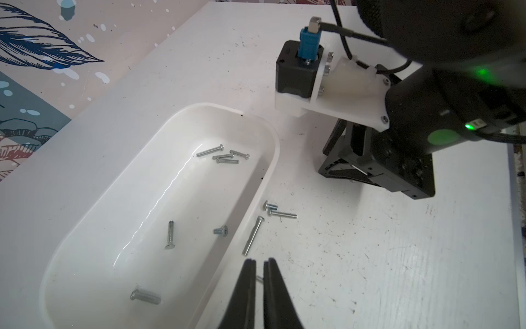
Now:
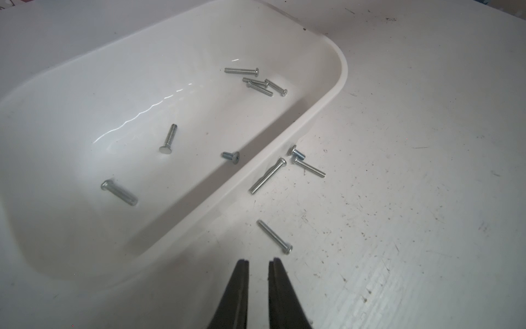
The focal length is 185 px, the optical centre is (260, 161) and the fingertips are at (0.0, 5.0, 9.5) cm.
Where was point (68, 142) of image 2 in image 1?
[96, 273]
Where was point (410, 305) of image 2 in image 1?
[388, 301]
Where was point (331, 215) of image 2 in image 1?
[310, 248]
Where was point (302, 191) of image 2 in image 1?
[283, 236]
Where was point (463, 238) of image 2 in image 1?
[416, 226]
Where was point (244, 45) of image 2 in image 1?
[205, 132]
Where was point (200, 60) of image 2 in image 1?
[176, 158]
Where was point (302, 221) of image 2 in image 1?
[289, 263]
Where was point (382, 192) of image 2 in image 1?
[344, 212]
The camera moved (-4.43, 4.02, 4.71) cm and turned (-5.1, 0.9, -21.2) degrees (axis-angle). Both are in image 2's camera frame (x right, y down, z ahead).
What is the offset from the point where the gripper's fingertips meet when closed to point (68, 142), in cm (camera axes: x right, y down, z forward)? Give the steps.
Match in image 1: (96, 273)
Lens distortion: small, but non-square pixels can throw off triangulation
Depth ≈ 16.1 cm
Right of the camera ≈ -16.8 cm
Down from the camera ≈ -1.5 cm
Offset = (right, down, depth) - fingertips = (-16.8, -1.5, 16.1) - (0.0, 5.0, 9.5) = (-16.8, -6.5, 6.6) cm
Between the fingers? no
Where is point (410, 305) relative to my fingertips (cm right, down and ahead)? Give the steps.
Match in image 1: (388, 301)
Lens distortion: small
Without the rotation = (388, 301) rotated by (5.1, -0.9, 21.2) degrees = (324, 309)
Shift in x = 324 - 410 = -86 px
Pixels from centre = 324 - 260 = 64 px
Depth = (focal length × move right - pixels from centre × move ahead) / shift = (185 × (-4.43) - 64 × 4.71) / (-86) = (-819.55 - 301.44) / (-86) = -1120.99 / (-86) = 13.0 cm
Right of the camera ≈ 10.6 cm
Down from the camera ≈ 9.6 cm
Offset = (right, down, depth) - fingertips = (10.6, 9.6, 13.0) - (0.0, 5.0, 9.5) = (10.6, 4.6, 3.5) cm
Between the fingers? no
